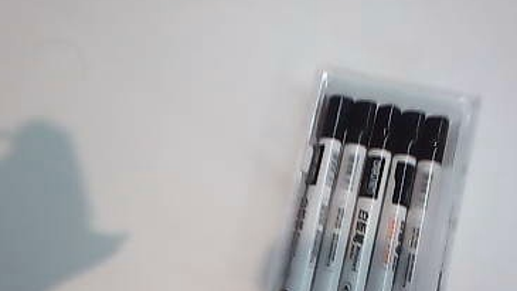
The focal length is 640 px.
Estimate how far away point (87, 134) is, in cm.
44.7
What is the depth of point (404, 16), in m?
0.446
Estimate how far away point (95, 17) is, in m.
0.470
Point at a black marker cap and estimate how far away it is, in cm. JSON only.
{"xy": [434, 135], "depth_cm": 40.6}
